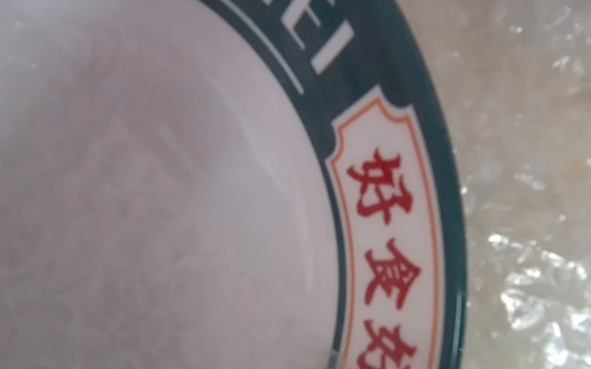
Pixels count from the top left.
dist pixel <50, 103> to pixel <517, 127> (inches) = 5.0
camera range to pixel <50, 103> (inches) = 4.7
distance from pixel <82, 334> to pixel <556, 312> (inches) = 5.1
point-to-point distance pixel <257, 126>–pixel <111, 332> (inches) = 2.6
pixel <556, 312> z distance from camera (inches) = 3.9
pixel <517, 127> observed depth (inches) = 4.2
